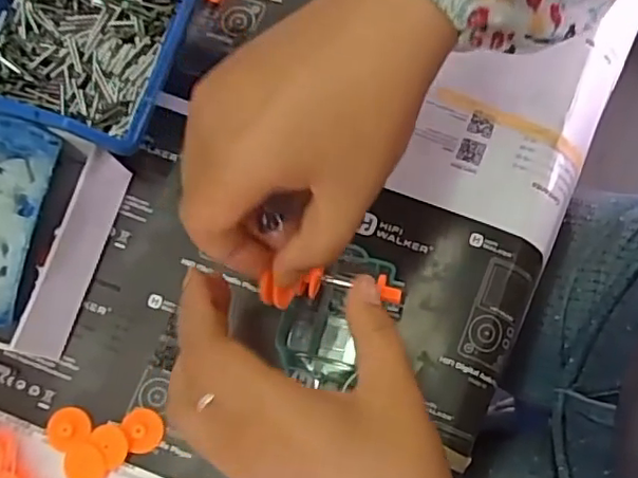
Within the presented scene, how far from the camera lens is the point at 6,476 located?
0.308 m

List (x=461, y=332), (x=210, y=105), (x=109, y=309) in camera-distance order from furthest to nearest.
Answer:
(x=109, y=309)
(x=461, y=332)
(x=210, y=105)

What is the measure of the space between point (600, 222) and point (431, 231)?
211mm

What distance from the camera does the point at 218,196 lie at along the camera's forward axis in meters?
0.236

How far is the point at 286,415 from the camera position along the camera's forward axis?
217 millimetres

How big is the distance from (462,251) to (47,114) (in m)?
0.205

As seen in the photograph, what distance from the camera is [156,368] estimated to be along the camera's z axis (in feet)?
1.073

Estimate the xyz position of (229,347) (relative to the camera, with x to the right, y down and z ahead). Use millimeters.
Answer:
(-32, 42, 234)

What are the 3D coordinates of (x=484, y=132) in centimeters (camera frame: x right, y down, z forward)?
(9.3, -5.6, 34.2)

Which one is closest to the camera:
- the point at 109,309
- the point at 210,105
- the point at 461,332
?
the point at 210,105

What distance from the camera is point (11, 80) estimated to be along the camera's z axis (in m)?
0.374

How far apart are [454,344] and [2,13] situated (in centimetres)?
30.4

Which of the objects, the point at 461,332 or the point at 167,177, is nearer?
the point at 461,332

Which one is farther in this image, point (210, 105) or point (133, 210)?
point (133, 210)

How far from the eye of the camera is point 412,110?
23.5 centimetres

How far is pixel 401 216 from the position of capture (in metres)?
0.333

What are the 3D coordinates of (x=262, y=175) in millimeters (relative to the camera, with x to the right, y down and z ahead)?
(-18, -21, 229)

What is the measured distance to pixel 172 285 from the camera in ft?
1.115

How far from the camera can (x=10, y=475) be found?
30.9 centimetres

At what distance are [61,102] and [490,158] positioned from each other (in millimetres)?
236

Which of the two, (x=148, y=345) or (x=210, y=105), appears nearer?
(x=210, y=105)

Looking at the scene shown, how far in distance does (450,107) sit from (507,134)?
35mm

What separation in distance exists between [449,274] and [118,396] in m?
0.181
